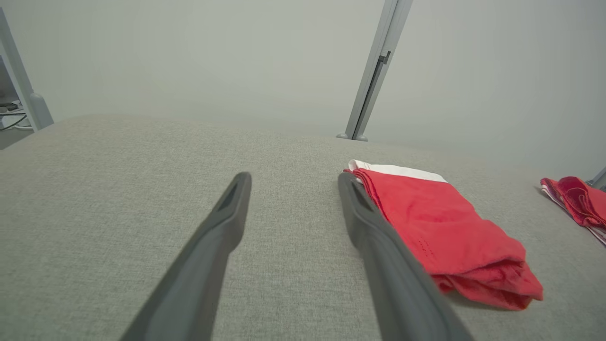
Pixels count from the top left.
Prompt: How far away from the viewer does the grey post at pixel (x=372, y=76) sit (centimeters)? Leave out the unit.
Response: 67.9

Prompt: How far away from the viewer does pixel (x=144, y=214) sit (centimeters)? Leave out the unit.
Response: 23.3

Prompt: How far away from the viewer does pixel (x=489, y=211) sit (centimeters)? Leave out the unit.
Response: 32.0

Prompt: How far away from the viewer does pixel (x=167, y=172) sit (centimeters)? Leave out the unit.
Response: 29.2

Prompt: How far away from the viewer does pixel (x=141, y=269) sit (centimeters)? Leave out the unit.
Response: 19.0

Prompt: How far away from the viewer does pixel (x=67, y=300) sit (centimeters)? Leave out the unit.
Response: 16.4

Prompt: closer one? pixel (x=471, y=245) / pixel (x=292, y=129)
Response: pixel (x=471, y=245)

